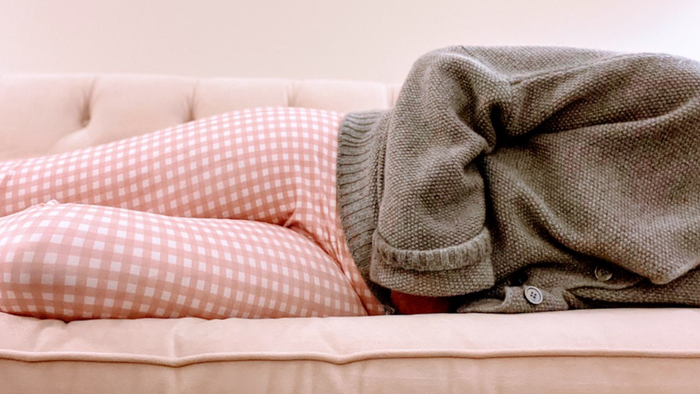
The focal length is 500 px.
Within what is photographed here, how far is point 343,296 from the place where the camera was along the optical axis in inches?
27.8

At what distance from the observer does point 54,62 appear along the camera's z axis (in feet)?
4.13

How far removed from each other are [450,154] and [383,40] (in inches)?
27.4

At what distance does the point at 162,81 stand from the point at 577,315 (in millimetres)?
884

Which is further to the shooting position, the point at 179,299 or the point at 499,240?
the point at 499,240

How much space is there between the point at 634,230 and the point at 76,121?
1.02 m

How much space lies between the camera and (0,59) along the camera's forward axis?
1.26 metres

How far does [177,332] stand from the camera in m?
0.53

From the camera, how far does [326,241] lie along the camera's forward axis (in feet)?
2.47

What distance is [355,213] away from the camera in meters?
0.73

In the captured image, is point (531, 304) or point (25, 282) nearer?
point (25, 282)

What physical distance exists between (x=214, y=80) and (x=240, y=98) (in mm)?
86

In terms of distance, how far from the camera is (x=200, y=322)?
0.56 meters

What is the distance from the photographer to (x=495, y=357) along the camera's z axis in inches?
20.6

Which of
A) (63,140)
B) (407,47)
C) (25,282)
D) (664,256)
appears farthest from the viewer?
(407,47)

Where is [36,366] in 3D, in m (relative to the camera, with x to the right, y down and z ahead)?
(-0.30, 0.16, 0.48)

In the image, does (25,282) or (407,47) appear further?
(407,47)

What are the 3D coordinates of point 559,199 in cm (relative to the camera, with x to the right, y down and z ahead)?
(29, 0, 70)

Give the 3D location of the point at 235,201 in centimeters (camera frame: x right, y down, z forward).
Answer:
(-17, 1, 75)

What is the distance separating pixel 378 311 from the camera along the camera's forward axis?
74 cm

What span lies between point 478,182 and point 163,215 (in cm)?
45

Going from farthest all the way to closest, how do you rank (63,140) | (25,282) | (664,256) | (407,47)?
(407,47) > (63,140) > (664,256) > (25,282)

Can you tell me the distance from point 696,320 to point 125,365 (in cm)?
63
